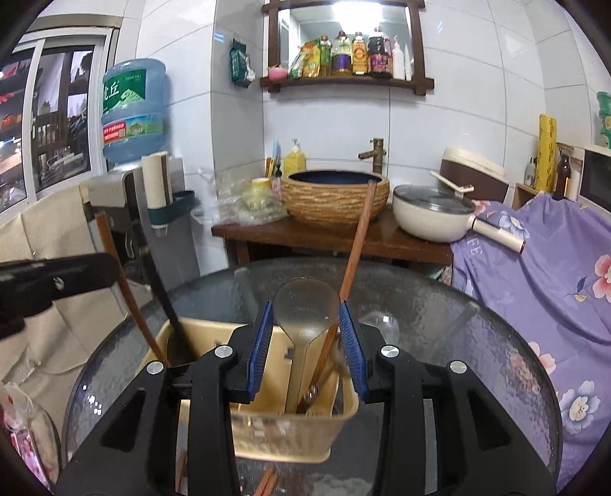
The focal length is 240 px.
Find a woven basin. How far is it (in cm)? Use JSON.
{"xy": [335, 194], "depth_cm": 64.9}
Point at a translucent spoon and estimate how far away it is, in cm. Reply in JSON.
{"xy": [305, 310], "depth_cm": 12.1}
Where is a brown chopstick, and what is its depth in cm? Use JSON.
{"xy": [356, 252], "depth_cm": 15.5}
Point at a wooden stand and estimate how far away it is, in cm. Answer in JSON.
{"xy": [324, 237], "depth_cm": 68.8}
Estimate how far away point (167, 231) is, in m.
0.694
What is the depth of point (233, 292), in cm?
45.2
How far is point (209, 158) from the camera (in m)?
0.742
